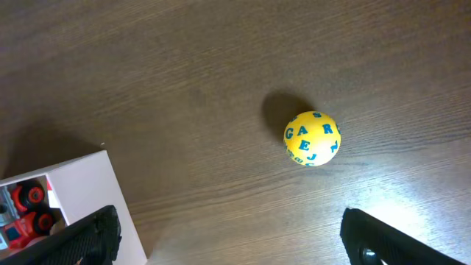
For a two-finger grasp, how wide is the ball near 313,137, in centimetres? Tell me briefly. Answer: The real-world width of the ball near 313,137 is close to 6.2 centimetres.
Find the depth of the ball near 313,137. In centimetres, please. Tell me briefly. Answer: The camera is separated from the ball near 313,137 by 26.1 centimetres.
